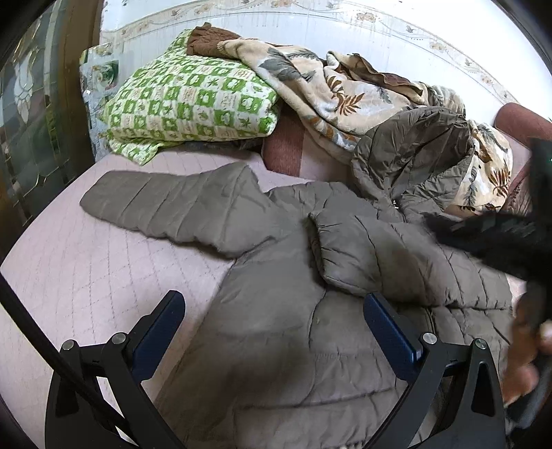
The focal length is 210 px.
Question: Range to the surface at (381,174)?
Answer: 37.9 centimeters

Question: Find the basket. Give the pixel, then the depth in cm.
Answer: This photo doesn't show any basket.

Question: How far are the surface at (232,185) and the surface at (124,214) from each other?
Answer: 20.3 centimeters

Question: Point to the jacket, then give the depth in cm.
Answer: (310,328), 18.5 centimeters

